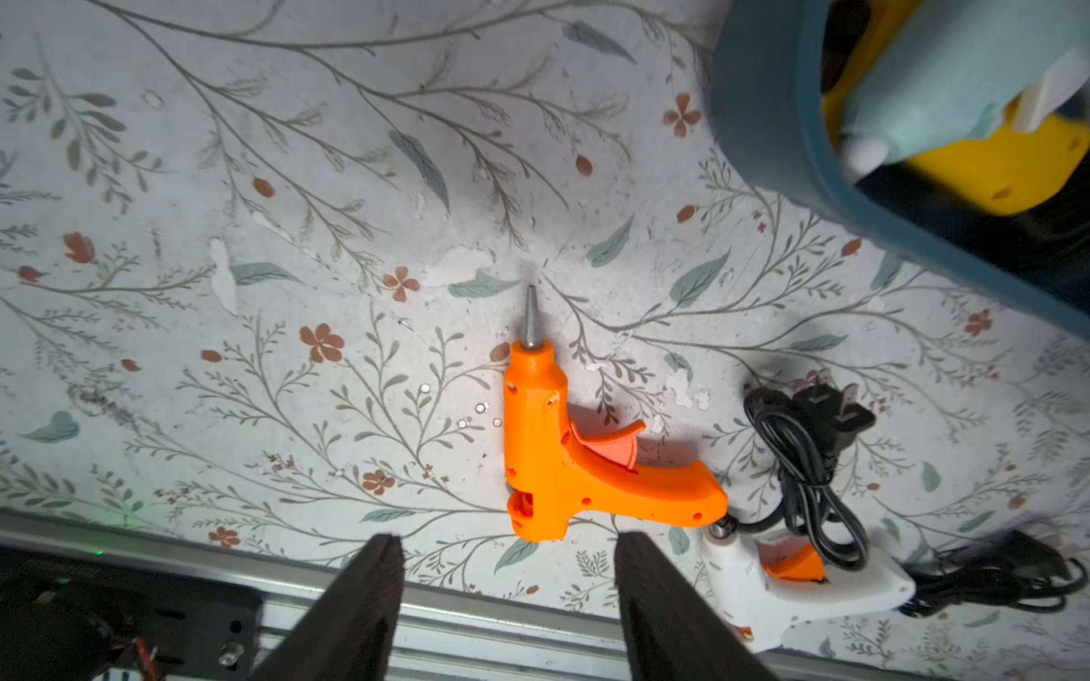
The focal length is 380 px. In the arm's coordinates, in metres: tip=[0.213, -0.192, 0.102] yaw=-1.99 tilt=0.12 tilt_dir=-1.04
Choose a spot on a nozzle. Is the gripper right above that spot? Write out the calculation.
Nozzle: pixel (531, 320)
Spot straight below the gripper: (516, 388)
Offset right in the image ≈ 0.007 m
Offset up in the image ≈ 0.025 m
Image right, in the arm's axes = (cos(yaw), sin(yaw)) = (cos(-1.99), sin(-1.99)) = (-0.407, -0.913)
Image up, in the arm's axes = (-sin(yaw), cos(yaw)) = (0.913, -0.407)
Move = offset right * image right + offset up * image up = 0.007 * (-0.407, -0.913) + 0.025 * (0.913, -0.407) = (0.020, -0.017) m
Target = tip + move = (0.213, -0.192) + (0.020, -0.017) = (0.233, -0.209) m
Length of the move = sqrt(0.020^2 + (-0.017)^2) = 0.026 m
Lined up (within 0.02 m)? 0.026 >= 0.02, so no
